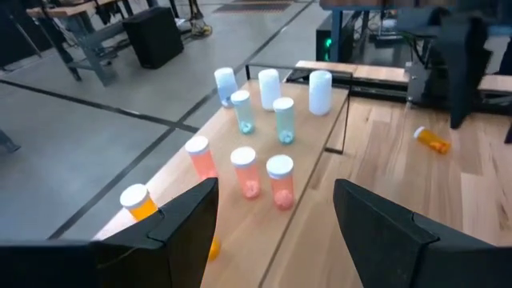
In the robot's view, is the white cap at <280, 163> narrower than 1 cm? Answer yes or no.
no
Horizontally, relative to the white cap at <280, 163>, is the white-capped orange pill bottle at <198, 144> left or right in the picture?
left
Going from the white cap at <280, 163> to the pink bottle at <244, 153>, what are the camera-frame left/right, up/down and forward/back distances? Give it in centimetres. Positive means right and down and forward.
(-3.6, -1.0, 2.1)
Is the pink bottle at <244, 153> wider than a width of 4 cm? Answer yes or no.
no
